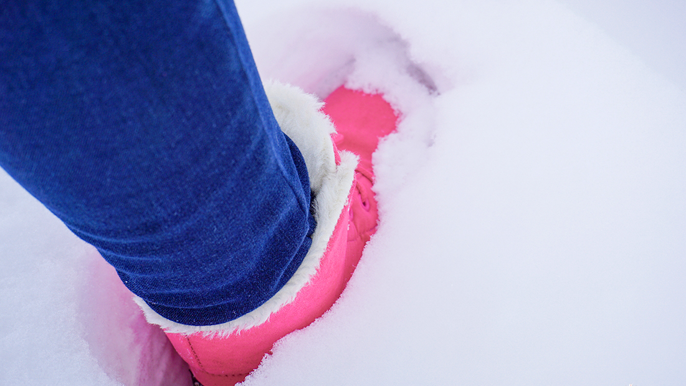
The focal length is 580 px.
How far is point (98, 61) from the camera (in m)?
0.223
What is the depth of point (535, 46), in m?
0.543
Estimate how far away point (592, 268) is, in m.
0.445
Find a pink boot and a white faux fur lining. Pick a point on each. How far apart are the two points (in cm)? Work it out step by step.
Pink boot: pixel (328, 243), depth ≈ 39.2 cm
White faux fur lining: pixel (324, 204), depth ≈ 39.0 cm
Gap in the image plane ≈ 2.6 cm
Depth gap = 39.2 − 39.0 = 0.2 cm
Total distance = √(gap in the image plane² + depth gap²) = √(2.6² + 0.2²) = 2.6 cm
